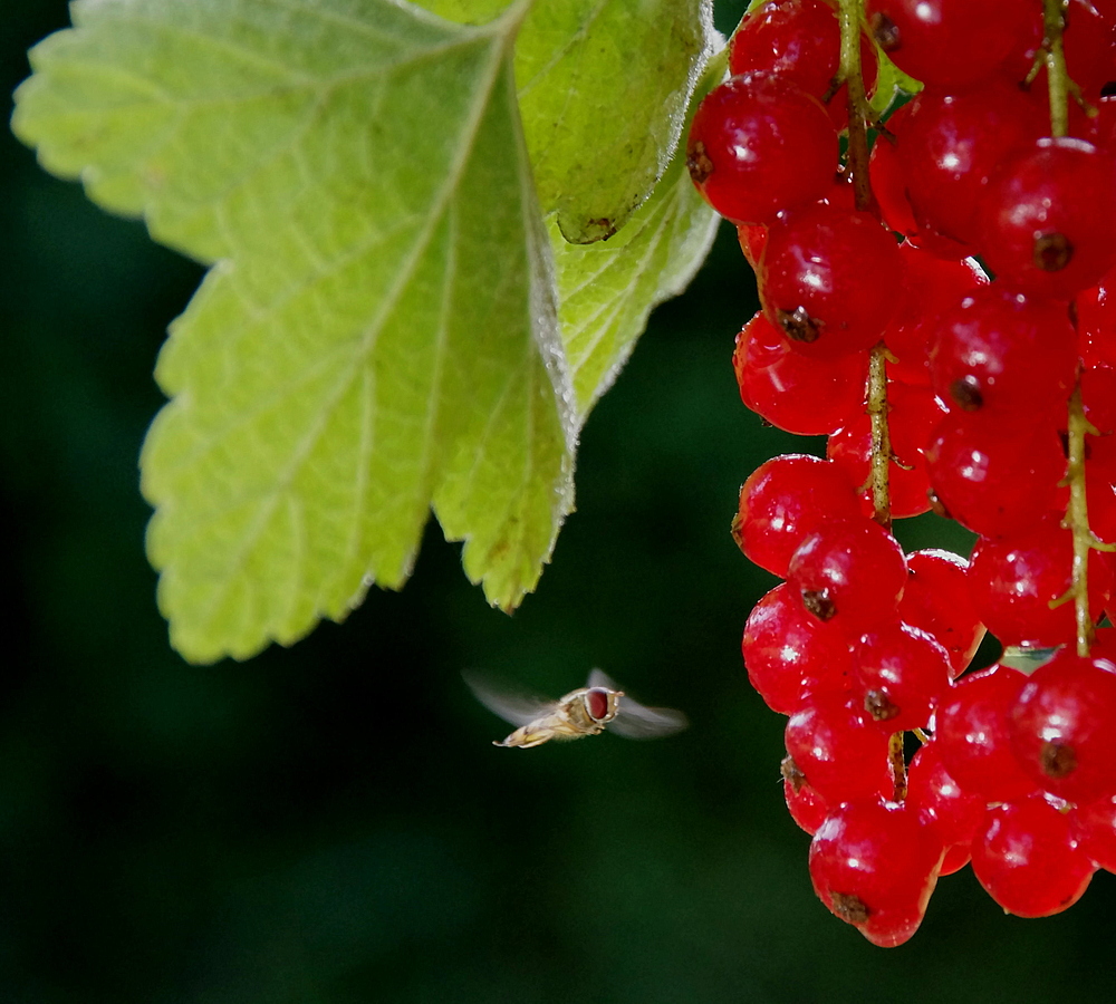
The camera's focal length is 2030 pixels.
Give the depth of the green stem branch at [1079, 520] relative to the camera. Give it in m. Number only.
0.125
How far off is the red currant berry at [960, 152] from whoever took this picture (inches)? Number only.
5.0
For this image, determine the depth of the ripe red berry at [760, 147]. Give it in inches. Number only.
5.1
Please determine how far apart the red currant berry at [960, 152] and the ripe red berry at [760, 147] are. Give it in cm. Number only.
1.3
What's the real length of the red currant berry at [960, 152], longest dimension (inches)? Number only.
0.4
